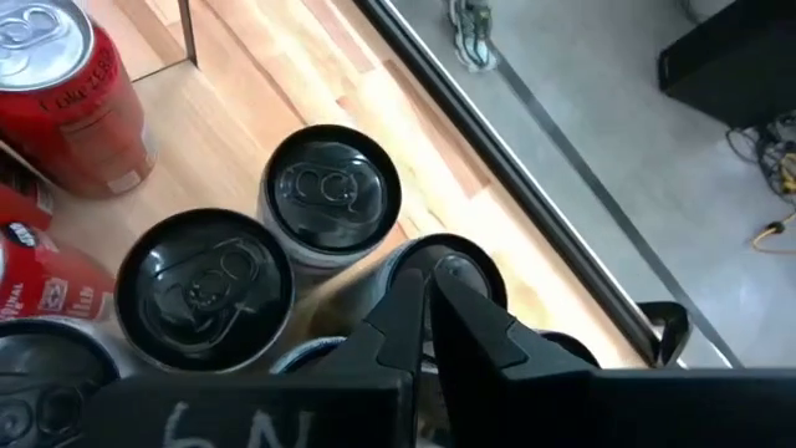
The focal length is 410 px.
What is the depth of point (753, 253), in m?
1.951
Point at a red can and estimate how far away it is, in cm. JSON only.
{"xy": [72, 128], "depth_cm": 18.2}
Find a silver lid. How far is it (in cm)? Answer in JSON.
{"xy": [45, 25], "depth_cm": 16.8}
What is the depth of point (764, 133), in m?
2.247
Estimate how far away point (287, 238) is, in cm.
14.8
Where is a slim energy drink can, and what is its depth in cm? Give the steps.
Location: (330, 186)
Edge pixels: (268, 228), (391, 162)
Apparent span = √((391 − 268)² + (228 − 162)²) = 140 px
Real span ≈ 5.7 cm
Depth = focal length × real span / apparent span = 410 × 5.7 / 140 = 16.7 cm
